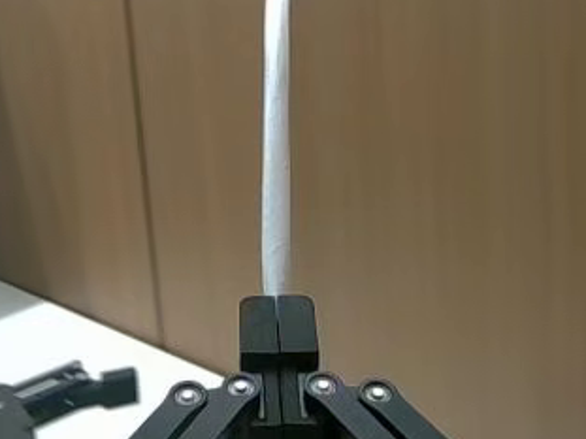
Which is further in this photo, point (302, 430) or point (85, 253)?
point (85, 253)

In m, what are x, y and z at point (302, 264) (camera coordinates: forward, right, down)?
(0.577, 0.006, 0.034)

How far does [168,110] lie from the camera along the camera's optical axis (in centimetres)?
64.2

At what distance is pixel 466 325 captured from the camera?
488 millimetres

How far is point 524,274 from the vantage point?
1.478ft

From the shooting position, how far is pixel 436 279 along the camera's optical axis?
495mm

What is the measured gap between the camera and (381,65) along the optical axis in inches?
18.83

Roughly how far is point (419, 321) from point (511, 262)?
0.09m

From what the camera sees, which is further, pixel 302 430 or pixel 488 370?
pixel 488 370

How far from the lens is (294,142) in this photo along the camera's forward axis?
1.799ft

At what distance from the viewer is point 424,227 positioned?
1.606 feet

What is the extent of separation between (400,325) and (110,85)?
1.172 ft

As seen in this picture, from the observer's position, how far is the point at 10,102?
0.83 metres

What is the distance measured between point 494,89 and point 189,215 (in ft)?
1.04

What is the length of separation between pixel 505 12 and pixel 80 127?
474mm

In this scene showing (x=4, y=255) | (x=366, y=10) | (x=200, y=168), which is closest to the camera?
(x=366, y=10)

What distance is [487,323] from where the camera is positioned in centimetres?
47.8

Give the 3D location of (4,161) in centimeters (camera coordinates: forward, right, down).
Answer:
(88.2, -35.5, -7.1)

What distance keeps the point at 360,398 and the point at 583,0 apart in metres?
0.31

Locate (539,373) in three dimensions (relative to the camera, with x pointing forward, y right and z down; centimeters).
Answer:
(46.2, 14.5, 9.0)

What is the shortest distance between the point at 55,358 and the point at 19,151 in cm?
26.7

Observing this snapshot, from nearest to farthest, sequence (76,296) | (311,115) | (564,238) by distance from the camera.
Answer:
(564,238) → (311,115) → (76,296)

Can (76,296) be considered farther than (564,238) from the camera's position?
Yes
